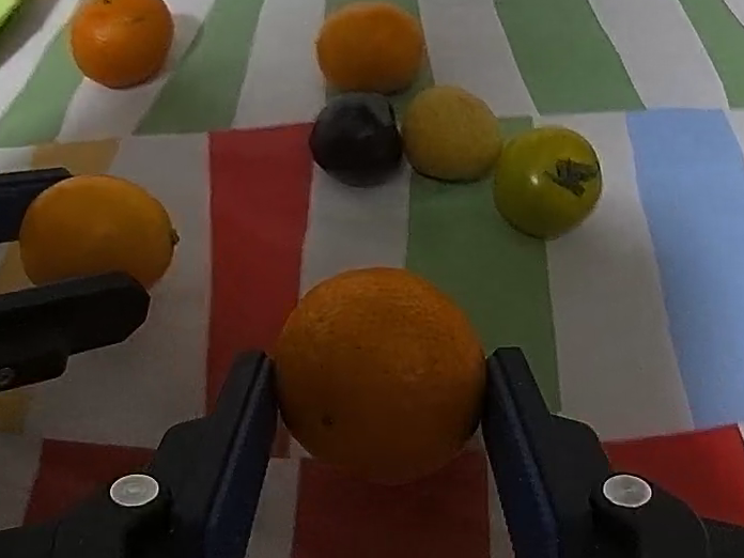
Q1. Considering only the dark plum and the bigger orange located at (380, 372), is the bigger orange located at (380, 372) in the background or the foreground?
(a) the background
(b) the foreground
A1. b

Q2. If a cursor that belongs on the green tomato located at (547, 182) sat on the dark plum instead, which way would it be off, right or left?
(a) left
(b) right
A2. a

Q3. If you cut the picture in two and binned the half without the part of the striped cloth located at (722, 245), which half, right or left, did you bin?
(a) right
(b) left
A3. b

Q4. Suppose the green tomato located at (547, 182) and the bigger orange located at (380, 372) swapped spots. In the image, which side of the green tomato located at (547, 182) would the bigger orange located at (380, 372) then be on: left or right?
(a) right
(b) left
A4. a

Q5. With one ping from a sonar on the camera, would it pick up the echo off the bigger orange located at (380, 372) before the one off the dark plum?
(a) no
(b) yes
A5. b

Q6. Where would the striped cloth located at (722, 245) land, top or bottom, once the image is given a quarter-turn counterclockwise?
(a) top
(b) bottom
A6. a

